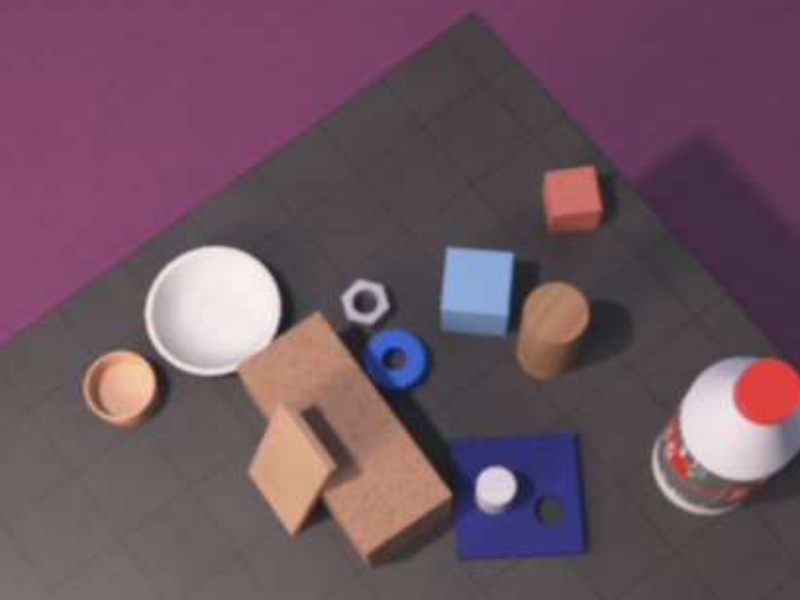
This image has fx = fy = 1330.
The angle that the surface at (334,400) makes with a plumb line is 90 degrees.
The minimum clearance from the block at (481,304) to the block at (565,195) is 37 millimeters.
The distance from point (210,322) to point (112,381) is 70 millimeters.
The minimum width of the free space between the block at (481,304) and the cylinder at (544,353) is 9 millimeters.
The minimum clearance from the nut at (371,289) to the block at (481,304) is 33 millimeters.
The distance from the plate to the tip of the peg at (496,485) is 28 millimeters.
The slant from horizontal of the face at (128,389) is 0 degrees.
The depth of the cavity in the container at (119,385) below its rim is 15 millimeters.
